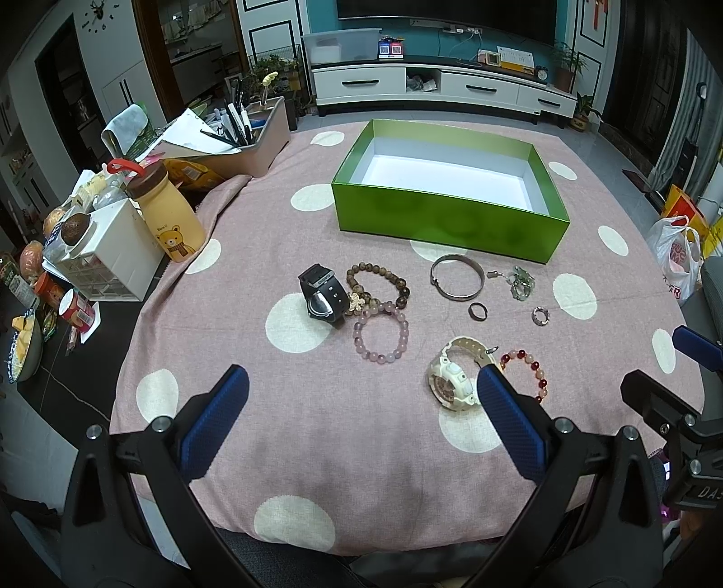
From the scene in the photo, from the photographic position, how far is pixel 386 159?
1.444 ft

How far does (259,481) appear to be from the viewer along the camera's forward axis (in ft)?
0.608

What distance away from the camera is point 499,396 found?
0.086 m

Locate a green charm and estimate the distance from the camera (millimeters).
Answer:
(520, 281), 278 millimeters

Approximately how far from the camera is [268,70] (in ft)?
4.495

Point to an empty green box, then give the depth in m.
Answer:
[445,224], 0.295 m

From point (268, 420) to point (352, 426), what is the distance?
3.01 inches

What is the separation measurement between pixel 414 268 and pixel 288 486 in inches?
10.06

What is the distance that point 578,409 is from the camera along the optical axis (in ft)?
0.632

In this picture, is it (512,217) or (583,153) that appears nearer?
(512,217)

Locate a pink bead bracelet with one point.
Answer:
(382, 337)

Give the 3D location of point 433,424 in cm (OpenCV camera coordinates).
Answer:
(6.1, 11.8, 21.0)

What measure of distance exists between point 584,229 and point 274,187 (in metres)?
0.513

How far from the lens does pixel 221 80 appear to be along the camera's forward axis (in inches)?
99.68

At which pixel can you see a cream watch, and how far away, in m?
(454, 376), 0.194 m

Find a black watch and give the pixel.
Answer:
[322, 301]

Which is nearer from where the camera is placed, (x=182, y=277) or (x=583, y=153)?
(x=182, y=277)

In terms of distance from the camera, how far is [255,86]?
143.9 cm

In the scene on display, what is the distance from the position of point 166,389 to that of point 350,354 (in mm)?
211

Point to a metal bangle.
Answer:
(457, 283)

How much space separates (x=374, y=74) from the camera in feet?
4.570

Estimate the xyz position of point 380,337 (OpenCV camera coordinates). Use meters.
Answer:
(0.018, 0.049, 0.262)

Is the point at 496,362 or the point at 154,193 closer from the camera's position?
the point at 496,362
